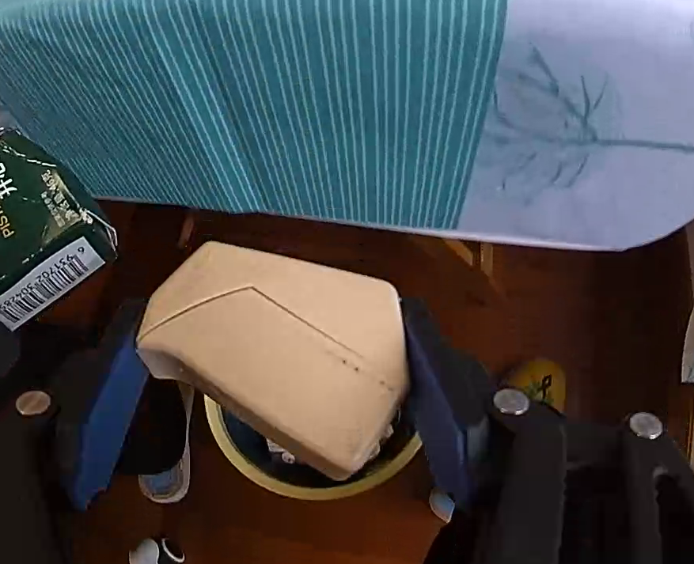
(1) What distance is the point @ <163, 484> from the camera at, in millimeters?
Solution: Somewhere near 653 mm.
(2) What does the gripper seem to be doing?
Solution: Holding a beige item over a bin, perhaps to throw it away
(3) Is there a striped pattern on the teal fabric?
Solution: Yes, it has pale stripes
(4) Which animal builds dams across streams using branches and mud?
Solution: A beaver
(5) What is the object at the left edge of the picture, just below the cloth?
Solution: A dark green box
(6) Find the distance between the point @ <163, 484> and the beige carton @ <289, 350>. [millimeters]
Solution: Somewhere around 673 mm.
